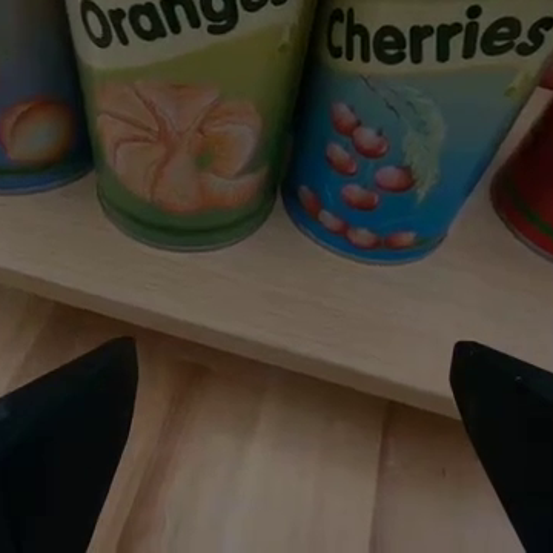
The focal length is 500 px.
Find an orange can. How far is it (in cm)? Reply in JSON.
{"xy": [188, 125], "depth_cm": 13.0}
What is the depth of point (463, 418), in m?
0.104
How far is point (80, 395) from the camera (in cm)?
7.8
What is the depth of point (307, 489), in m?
0.176
